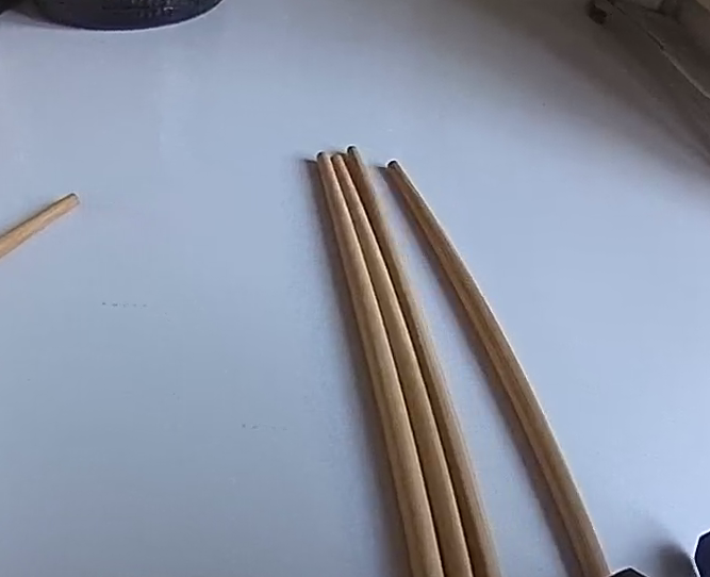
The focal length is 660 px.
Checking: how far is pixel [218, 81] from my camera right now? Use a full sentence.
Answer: From where the picture was taken, pixel [218, 81] is about 26.5 centimetres away.
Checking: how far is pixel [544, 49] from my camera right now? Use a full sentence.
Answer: From where the picture was taken, pixel [544, 49] is about 37.9 centimetres away.
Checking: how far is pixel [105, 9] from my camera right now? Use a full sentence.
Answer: From where the picture was taken, pixel [105, 9] is about 27.1 centimetres away.
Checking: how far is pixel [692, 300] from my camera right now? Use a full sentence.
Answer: From where the picture was taken, pixel [692, 300] is about 25.5 centimetres away.
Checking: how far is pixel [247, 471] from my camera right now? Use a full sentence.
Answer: From where the picture was taken, pixel [247, 471] is about 15.5 centimetres away.
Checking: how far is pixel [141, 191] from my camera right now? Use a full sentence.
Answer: From where the picture was taken, pixel [141, 191] is about 21.1 centimetres away.
